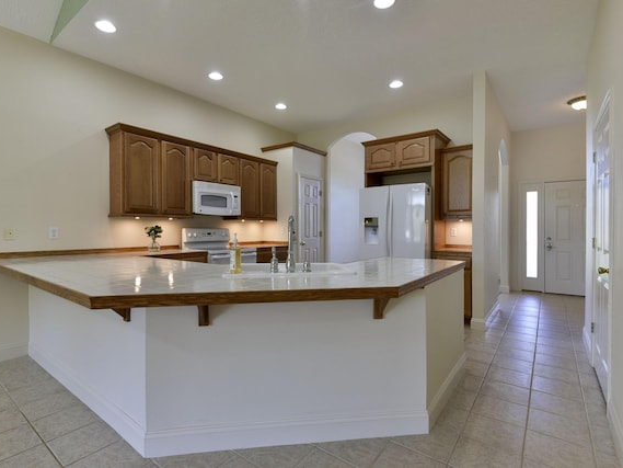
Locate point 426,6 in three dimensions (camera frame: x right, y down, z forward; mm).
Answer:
(886, -1764, 2663)

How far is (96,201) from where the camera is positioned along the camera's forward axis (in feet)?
11.3

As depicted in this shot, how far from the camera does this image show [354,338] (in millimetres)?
1812

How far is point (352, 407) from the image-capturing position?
1813 millimetres

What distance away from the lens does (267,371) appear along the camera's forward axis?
1.73 metres

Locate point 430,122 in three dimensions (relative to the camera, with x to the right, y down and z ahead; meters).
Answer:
(1.65, -1.55, 4.77)

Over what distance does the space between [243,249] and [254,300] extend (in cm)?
295

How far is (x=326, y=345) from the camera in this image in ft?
5.85

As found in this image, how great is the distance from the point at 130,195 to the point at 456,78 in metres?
3.83

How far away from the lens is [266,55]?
11.2ft

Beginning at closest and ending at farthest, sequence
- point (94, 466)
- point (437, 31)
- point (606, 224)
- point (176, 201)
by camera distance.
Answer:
point (94, 466)
point (606, 224)
point (437, 31)
point (176, 201)

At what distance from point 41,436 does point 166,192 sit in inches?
99.7

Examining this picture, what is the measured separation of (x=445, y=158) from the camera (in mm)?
4479

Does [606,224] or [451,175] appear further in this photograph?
[451,175]

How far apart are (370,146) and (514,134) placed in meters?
3.17

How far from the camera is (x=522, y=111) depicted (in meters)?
5.12

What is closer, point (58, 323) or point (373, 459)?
point (373, 459)

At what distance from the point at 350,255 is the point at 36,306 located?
16.7 feet

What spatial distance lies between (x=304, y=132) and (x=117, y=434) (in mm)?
5197

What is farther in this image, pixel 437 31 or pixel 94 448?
pixel 437 31

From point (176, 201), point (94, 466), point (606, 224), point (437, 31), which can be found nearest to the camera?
point (94, 466)

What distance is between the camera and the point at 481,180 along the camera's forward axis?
12.6ft

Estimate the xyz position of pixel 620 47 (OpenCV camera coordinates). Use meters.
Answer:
(1.72, -1.04, 1.96)
